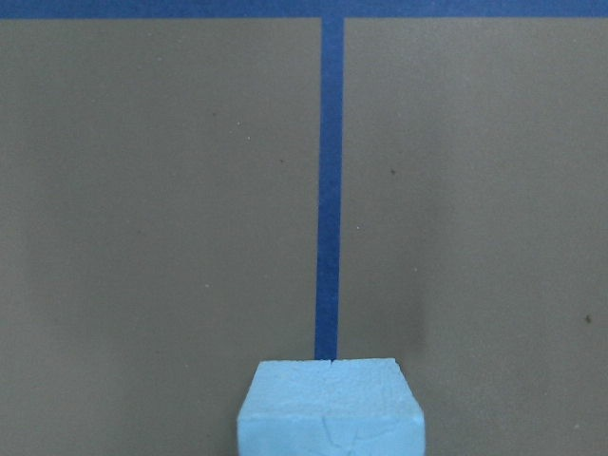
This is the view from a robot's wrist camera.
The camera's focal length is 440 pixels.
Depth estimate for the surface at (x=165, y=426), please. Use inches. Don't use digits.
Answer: Eight inches
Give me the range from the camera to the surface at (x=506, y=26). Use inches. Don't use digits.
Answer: Eight inches
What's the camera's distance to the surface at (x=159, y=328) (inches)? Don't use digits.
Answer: Eight inches
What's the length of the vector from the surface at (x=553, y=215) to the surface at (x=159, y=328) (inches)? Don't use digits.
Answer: Seven inches
